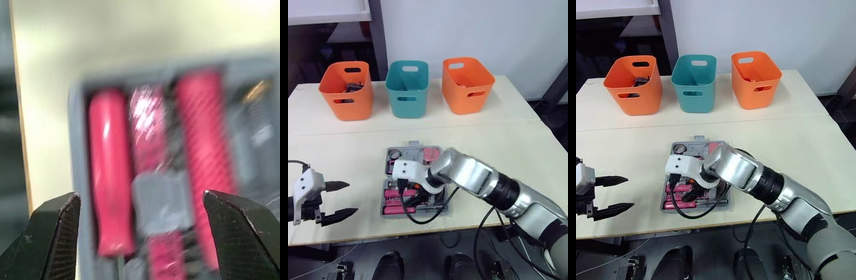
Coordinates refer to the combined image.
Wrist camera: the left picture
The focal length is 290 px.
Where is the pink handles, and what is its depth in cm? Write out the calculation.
Pixel: (110, 170)
Endpoints: (108, 89), (115, 255)
Size in pixels = √((115 - 108)² + (255 - 89)²) = 166 px
Physical size ≈ 9.2 cm
Depth = focal length · physical size / size in pixels = 290 · 9.2 / 166 = 16.1 cm
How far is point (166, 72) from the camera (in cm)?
16.2
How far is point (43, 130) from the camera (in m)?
0.18
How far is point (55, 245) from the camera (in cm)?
6.8
